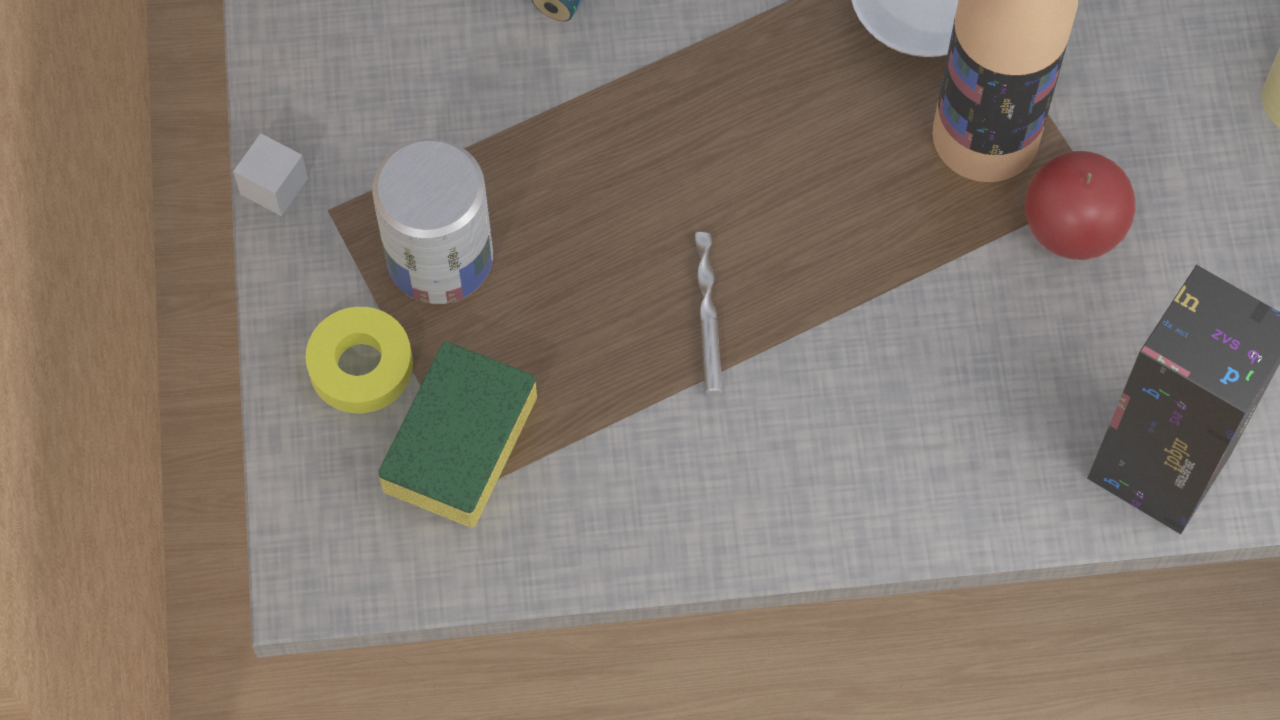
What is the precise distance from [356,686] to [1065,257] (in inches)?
35.56

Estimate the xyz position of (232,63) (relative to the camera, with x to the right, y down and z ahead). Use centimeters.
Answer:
(-29.3, -21.3, 191.9)

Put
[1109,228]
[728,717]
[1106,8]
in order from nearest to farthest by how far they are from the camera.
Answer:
[1109,228]
[1106,8]
[728,717]

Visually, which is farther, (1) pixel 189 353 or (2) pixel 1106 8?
(1) pixel 189 353

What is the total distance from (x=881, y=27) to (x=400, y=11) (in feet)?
1.143

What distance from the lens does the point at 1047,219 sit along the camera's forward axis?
1806mm

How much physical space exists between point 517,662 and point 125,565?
0.388 m

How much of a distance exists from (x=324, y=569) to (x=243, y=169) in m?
0.290

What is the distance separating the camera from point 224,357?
8.450 feet

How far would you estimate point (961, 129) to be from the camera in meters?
1.827

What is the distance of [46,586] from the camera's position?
1906 mm

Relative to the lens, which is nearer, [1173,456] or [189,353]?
[1173,456]

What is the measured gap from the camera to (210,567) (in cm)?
248.9

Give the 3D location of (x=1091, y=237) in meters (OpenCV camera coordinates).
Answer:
(0.305, -0.083, 1.802)

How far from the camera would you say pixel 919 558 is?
1.765 metres

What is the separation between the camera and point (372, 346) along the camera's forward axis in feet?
5.996

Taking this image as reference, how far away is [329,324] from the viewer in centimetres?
181.3

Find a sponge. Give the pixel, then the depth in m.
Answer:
(458, 434), 1.764 m
